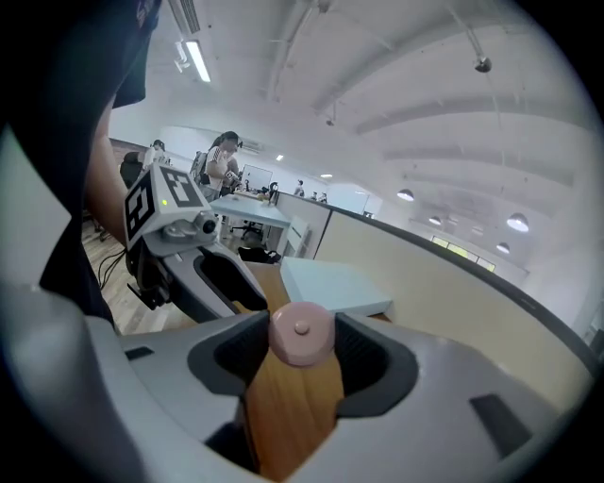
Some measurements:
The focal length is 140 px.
Query: Can you tell how far the small round pink tape measure seen at [302, 341] is from the camera? (Unit: m) Number only.
Result: 0.097
Query: Report the depth value at the spot at [200, 211]. (Unit: m) Number only.
Result: 0.142
Query: How far is the small round pink tape measure seen at [302, 341] away from the spot at [394, 274]? (Unit: m) Number only.
Result: 0.455
